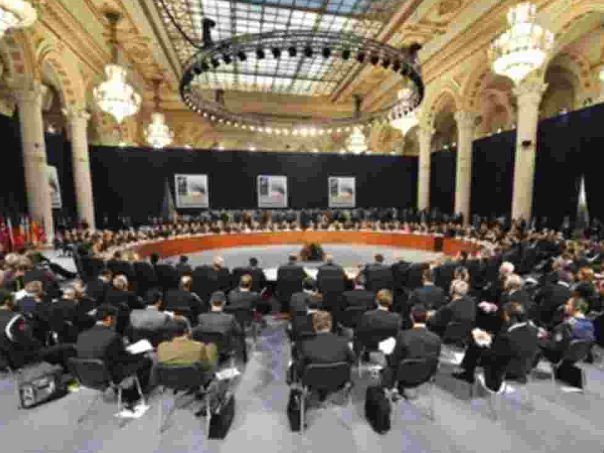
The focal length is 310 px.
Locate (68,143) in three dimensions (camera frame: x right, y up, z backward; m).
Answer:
(-9.94, 3.57, -13.33)

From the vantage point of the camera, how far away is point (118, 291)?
4711 mm

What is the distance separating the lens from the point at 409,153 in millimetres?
22702

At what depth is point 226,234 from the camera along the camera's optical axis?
13.2 m

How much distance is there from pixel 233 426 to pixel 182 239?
32.5 feet

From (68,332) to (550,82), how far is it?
18.9m

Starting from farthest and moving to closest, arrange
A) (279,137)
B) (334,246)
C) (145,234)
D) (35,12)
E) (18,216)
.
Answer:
(279,137) > (334,246) > (145,234) > (18,216) > (35,12)

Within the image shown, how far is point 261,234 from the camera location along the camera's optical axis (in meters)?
13.7

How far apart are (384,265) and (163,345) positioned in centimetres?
461

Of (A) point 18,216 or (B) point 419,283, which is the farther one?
(A) point 18,216

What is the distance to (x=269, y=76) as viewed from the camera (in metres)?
16.3

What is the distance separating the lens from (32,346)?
3544 mm

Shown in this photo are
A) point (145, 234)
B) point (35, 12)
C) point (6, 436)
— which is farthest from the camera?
point (145, 234)

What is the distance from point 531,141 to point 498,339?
31.2ft

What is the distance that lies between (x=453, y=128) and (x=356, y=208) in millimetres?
8912

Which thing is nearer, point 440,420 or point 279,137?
point 440,420

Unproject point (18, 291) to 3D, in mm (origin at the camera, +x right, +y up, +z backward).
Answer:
(-4626, -1058, -5149)

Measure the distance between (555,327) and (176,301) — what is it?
5.02m

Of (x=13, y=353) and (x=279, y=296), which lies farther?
(x=279, y=296)

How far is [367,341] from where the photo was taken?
12.5 ft

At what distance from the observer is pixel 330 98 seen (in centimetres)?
1961

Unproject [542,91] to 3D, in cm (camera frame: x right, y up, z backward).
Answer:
(756, 426, -982)

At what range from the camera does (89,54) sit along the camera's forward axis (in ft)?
38.3
